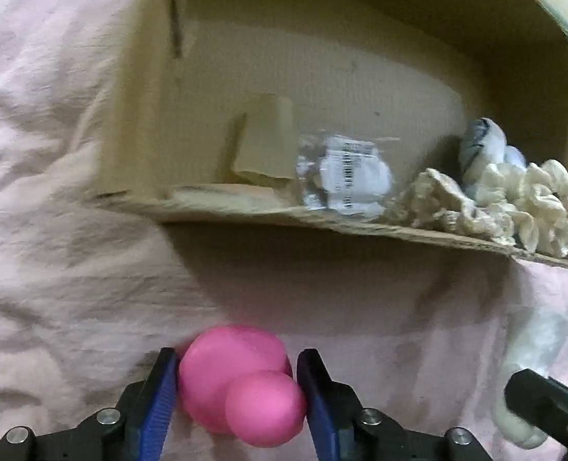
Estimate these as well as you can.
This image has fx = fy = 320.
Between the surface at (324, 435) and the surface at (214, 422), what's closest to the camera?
surface at (324, 435)
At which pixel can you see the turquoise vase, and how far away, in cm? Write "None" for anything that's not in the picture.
None
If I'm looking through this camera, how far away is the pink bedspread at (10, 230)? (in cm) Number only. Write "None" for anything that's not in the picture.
11.5
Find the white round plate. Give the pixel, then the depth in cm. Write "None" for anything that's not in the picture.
None
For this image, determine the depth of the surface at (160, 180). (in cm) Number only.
14.7
